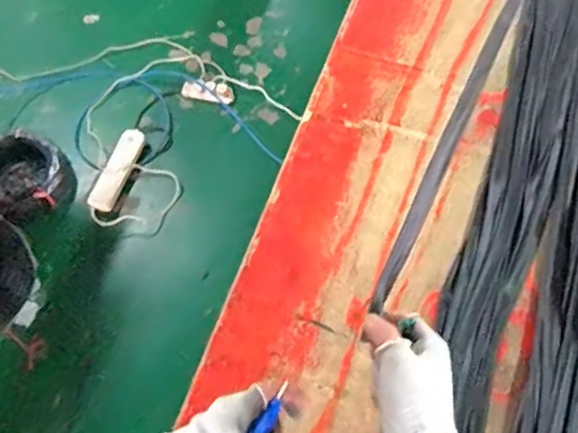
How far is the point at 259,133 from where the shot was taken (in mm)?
1914

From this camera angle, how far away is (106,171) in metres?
1.84

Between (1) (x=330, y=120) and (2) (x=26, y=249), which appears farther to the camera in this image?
(2) (x=26, y=249)

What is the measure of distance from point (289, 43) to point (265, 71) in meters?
0.18

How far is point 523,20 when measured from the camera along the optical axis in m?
1.12

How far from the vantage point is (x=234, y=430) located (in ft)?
1.89

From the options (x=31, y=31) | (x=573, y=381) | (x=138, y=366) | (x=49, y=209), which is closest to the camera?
(x=573, y=381)

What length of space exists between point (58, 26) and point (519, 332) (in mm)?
2031

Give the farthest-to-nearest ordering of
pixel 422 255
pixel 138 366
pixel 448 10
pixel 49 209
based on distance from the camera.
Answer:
pixel 49 209 → pixel 138 366 → pixel 448 10 → pixel 422 255

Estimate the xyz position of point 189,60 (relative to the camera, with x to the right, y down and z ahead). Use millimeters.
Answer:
(-353, -553, 2077)

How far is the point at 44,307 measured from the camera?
66.54 inches

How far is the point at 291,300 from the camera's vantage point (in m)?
0.89

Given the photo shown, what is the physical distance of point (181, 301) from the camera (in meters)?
1.71

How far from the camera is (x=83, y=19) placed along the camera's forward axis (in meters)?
2.23

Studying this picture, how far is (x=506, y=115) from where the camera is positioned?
3.381ft

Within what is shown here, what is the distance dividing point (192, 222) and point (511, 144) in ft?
3.51

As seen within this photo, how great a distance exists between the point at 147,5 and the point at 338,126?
146.1cm

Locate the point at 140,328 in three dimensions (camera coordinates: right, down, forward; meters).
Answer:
(-0.419, 0.319, 1.668)

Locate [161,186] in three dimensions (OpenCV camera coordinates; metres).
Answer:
(-0.400, -0.095, 1.848)

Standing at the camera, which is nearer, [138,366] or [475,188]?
[475,188]

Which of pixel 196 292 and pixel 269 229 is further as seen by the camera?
pixel 196 292

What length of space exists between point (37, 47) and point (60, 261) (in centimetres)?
92.1

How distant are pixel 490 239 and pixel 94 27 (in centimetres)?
183.9
